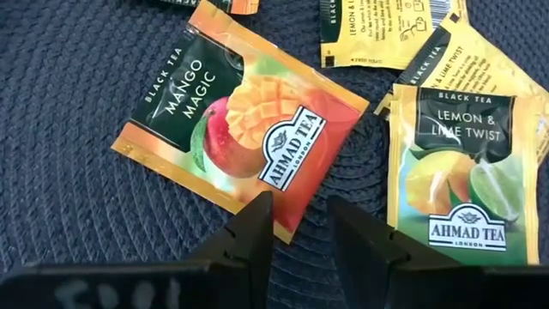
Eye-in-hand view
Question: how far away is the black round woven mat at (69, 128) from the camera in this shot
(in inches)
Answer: 3.9

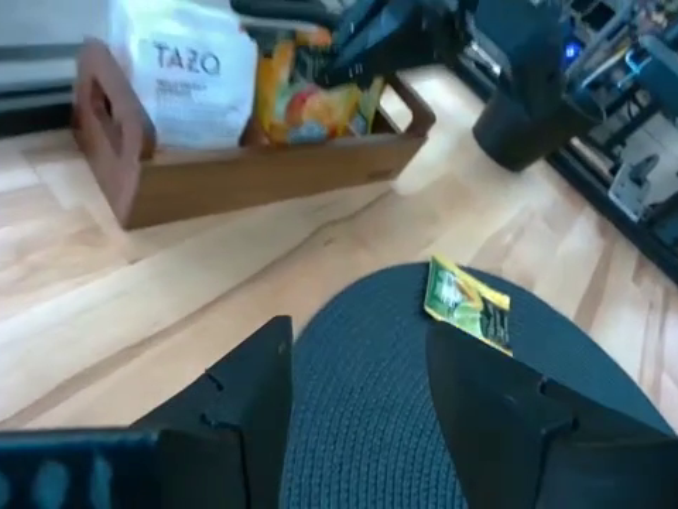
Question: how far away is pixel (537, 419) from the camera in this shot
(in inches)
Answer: 2.5

